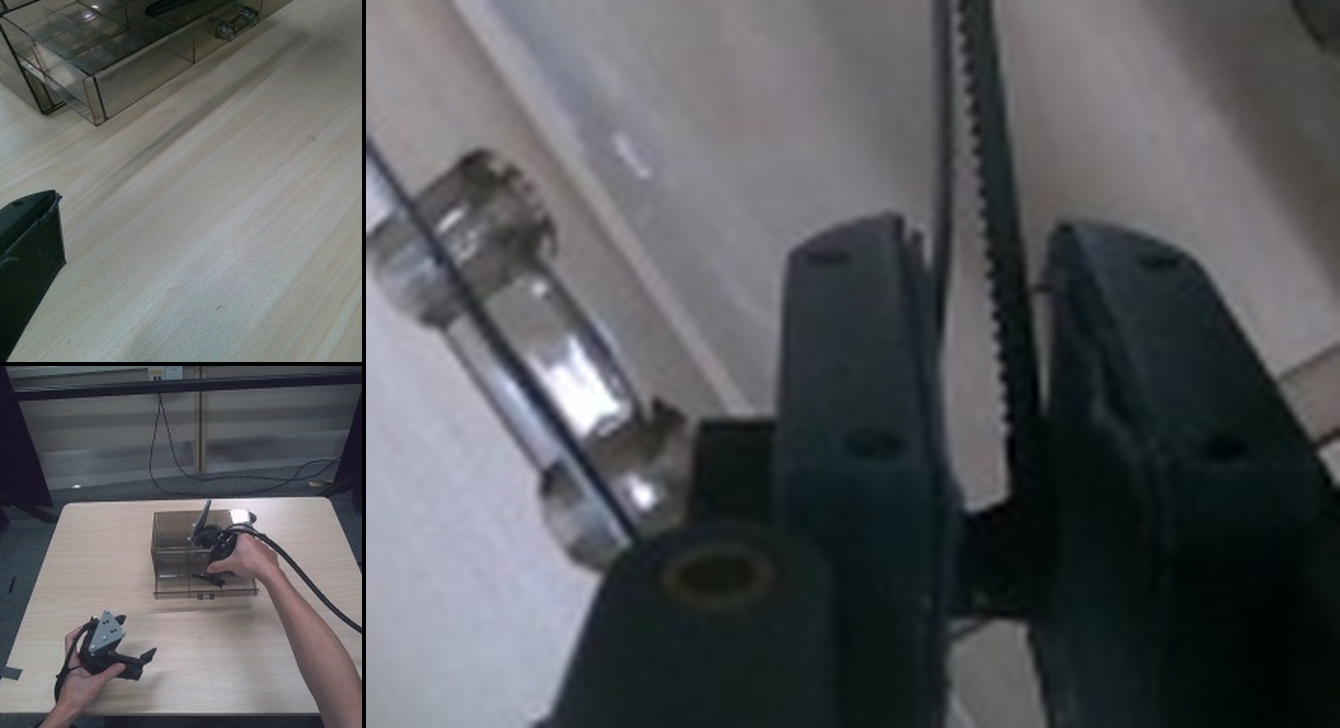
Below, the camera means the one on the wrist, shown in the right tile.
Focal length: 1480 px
For this image, determine the depth of the spot at pixel (811, 452).
Answer:
Approx. 80 mm
Nearer to camera: the spot at pixel (1036, 64), or the spot at pixel (1199, 330)?
Answer:
The spot at pixel (1199, 330)
From the camera's point of view, is the spot at pixel (1248, 9) or the spot at pixel (873, 493) farther away?
Answer:
The spot at pixel (1248, 9)
So how far away from us is the spot at pixel (703, 57) in this picture?
Answer:
Approx. 160 mm
Can you tell how far the spot at pixel (607, 725) is from the camera?
Answer:
Approx. 63 mm
What is the distance between the spot at pixel (811, 452) and the spot at pixel (703, 57), measured point to point?
Answer:
Approx. 89 mm
